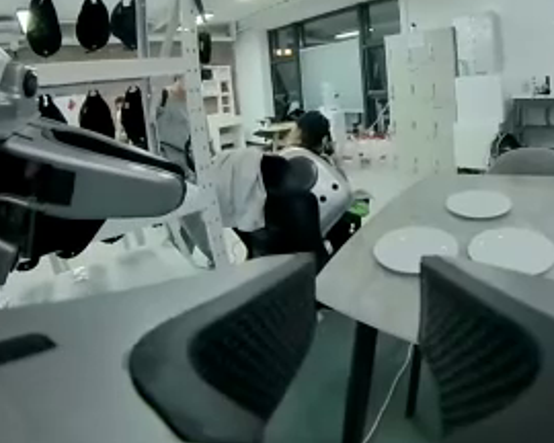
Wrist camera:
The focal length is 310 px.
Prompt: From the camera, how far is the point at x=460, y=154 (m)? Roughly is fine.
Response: 2.81

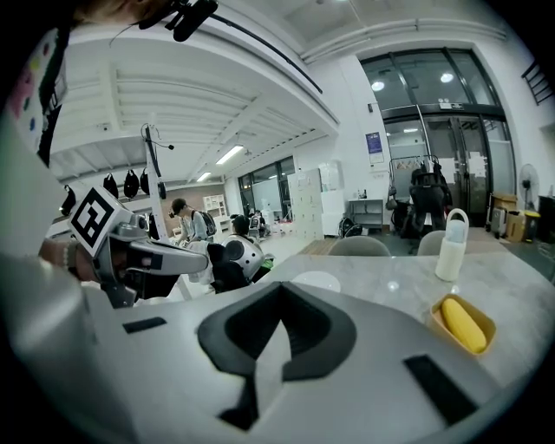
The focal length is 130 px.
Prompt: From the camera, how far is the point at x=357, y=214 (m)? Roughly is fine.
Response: 2.67

